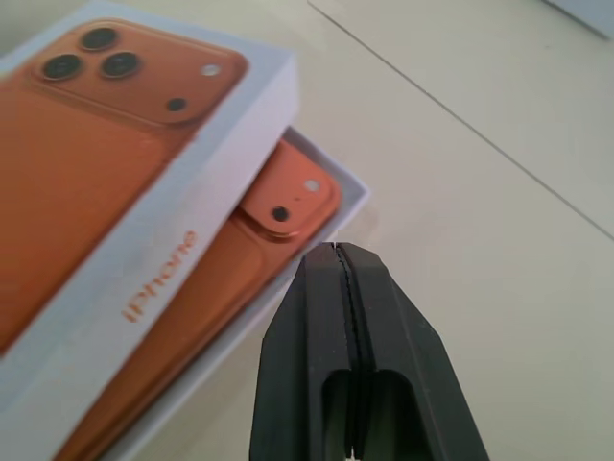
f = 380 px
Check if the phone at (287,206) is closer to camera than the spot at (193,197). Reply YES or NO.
NO

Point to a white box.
(357,199)

